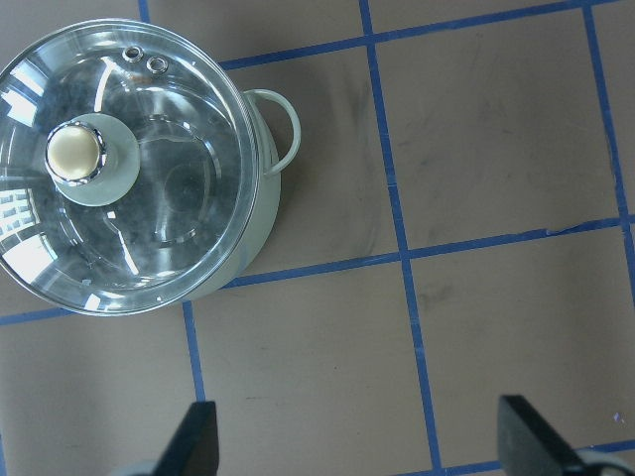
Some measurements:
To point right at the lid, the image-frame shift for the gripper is up.
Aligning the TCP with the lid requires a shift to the left.
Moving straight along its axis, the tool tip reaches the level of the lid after 19 cm.
